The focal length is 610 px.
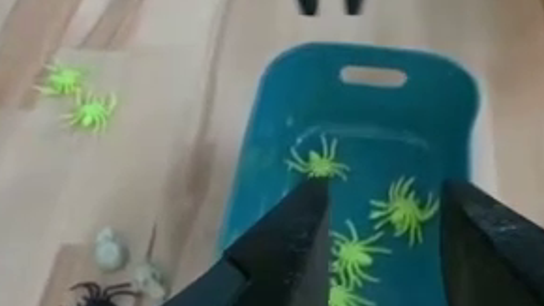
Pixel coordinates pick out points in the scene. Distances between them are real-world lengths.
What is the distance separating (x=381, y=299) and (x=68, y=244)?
0.506ft

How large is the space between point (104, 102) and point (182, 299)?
31.1 centimetres

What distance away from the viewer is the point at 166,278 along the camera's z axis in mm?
301

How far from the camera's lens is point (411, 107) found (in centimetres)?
31.2

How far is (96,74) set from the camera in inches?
14.81

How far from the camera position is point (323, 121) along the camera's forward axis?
32.9cm

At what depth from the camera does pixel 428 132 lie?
31.6 cm

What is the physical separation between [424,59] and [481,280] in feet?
0.722

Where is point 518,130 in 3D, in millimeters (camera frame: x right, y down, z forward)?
(139, -13, 331)

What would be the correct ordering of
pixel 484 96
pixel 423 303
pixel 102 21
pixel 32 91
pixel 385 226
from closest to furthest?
pixel 423 303
pixel 385 226
pixel 484 96
pixel 32 91
pixel 102 21

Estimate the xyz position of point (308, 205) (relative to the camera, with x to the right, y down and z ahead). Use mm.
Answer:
(6, 8, 94)

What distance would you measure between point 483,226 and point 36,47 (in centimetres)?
36.1

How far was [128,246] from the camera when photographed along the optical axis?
0.312 metres

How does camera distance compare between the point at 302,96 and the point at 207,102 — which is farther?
the point at 207,102

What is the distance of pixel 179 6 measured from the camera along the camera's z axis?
0.404m

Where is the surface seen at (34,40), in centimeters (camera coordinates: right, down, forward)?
(-14.7, -7.1, 39.6)

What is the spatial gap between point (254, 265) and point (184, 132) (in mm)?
278

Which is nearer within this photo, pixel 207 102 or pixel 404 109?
pixel 404 109

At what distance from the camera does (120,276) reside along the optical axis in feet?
0.996

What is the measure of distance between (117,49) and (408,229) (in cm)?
21.0

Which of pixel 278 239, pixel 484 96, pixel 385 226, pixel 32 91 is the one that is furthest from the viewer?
pixel 32 91

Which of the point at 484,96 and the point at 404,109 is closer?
the point at 404,109

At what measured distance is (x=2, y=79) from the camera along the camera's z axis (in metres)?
0.378
